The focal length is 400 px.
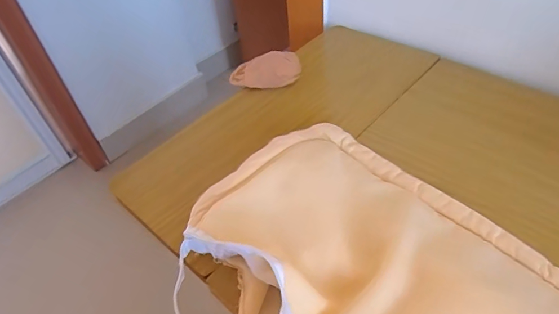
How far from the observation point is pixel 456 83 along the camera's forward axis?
484 millimetres

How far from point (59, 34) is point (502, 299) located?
1390 millimetres

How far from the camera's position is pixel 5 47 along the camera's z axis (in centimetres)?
124.4

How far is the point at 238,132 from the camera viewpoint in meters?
0.47

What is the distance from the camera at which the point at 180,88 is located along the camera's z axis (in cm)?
165.5

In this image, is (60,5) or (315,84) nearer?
(315,84)

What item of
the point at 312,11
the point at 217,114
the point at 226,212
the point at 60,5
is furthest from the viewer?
the point at 60,5

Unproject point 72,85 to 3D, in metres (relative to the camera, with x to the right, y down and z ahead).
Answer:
(-0.712, -0.248, 1.366)

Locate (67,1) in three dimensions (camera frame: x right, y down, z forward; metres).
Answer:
(-0.651, -0.480, 1.220)

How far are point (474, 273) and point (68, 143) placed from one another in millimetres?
1591

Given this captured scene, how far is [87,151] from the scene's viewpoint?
4.960 ft

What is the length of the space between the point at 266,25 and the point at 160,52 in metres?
0.47

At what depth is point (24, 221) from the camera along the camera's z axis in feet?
4.87

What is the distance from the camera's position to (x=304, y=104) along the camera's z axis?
49.3cm

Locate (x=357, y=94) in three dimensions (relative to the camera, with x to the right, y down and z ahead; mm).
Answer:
(98, -78, 496)

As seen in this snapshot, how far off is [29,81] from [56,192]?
429 millimetres

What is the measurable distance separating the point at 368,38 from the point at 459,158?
0.27 meters

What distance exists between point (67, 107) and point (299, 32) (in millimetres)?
1058

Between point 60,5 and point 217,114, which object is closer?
point 217,114

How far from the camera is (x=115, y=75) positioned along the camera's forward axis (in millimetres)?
1445

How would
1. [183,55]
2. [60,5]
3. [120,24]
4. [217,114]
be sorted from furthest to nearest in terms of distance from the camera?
[183,55], [120,24], [60,5], [217,114]

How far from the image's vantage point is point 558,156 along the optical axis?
39.3 cm

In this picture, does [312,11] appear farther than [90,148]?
No
